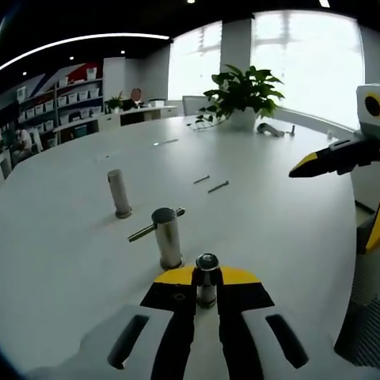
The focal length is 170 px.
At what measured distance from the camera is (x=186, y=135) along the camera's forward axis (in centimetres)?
65.1

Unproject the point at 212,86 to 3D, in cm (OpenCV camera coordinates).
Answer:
(40.2, -202.7, 282.4)

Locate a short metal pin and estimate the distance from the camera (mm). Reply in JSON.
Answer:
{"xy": [207, 270], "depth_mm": 92}

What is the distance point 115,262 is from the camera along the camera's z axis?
0.513 feet

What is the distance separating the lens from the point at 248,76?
671mm

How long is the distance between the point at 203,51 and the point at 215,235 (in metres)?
3.822

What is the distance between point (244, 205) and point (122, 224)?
0.177 m

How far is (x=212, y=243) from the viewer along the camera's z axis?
0.597 feet

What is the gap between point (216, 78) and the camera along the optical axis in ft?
2.394

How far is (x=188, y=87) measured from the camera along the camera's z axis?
3.307 m

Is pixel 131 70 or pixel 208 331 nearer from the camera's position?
pixel 208 331

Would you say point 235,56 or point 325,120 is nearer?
point 325,120

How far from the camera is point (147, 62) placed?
409.6 centimetres

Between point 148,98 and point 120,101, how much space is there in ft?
7.405

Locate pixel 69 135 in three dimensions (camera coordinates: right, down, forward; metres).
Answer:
(-3.394, -1.530, 3.607)

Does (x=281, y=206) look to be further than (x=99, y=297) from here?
Yes

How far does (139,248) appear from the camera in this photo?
17.5 centimetres

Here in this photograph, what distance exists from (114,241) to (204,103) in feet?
5.712
